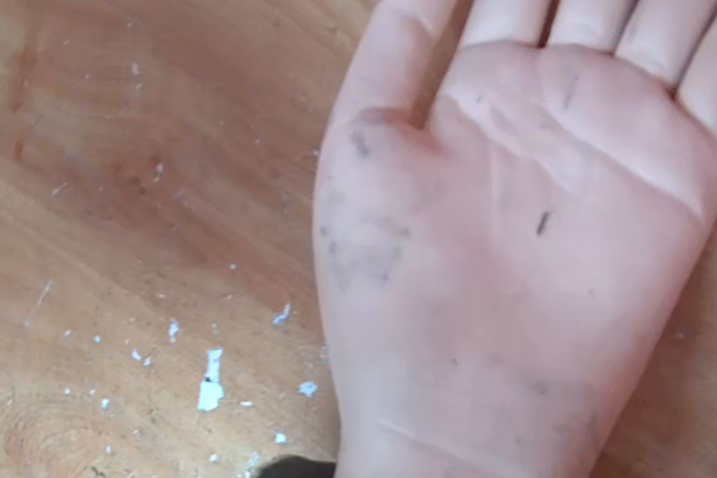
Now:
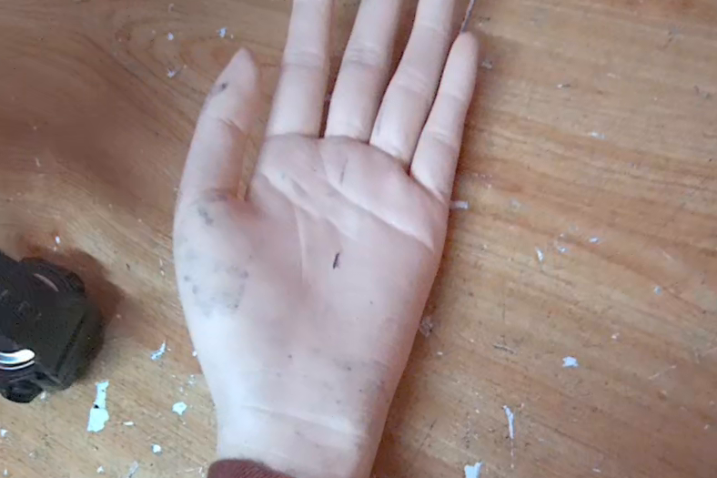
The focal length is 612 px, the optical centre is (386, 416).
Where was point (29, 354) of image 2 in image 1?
moved
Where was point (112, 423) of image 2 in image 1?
[226, 402]
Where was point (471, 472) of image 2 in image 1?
out of view
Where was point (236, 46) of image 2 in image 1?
out of view
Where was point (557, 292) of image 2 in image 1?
out of view
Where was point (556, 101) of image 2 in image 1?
out of view
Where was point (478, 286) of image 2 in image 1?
out of view
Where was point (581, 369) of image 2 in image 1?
out of view
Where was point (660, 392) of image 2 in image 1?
out of view
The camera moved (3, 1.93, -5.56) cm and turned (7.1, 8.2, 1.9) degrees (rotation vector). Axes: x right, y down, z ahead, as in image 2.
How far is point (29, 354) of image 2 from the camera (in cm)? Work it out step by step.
In image 1: it moved, so can't triangulate
Estimated depth ≈ 22.2 cm
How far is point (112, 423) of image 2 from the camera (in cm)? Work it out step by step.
In image 1: (226, 402)
Lens distortion: small
Without the rotation = (226, 402) rotated by (-7.1, -8.2, -1.9) degrees = (128, 487)
Disparity in y = 487 - 423 = 64 px
Pixels from centre = 487 - 416 = 71 px
Depth = (focal length × move down - pixels from centre × move ahead) / disparity = (612 × 1.93 - 71 × (-5.56)) / 64 = (1181.16 - (-394.76)) / 64 = 1575.92 / 64 = 24.6 cm
